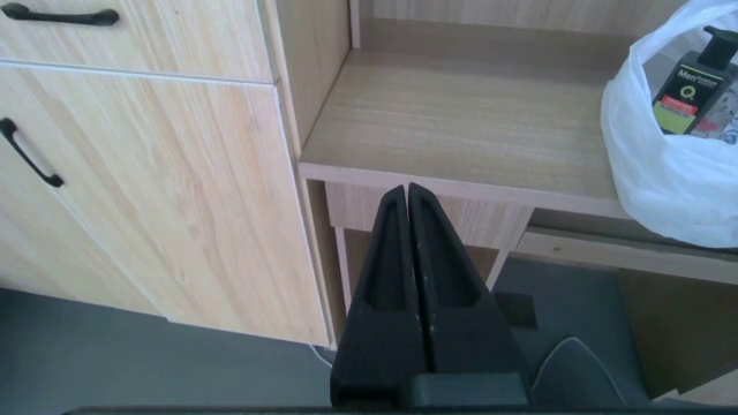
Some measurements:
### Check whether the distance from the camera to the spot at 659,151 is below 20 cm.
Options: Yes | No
No

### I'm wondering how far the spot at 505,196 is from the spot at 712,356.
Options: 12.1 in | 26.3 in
26.3 in

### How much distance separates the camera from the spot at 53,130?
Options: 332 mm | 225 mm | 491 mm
491 mm

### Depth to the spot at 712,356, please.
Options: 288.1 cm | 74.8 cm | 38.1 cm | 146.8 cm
74.8 cm

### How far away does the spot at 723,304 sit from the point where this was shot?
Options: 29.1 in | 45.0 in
29.1 in

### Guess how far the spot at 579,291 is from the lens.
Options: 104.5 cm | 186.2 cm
104.5 cm

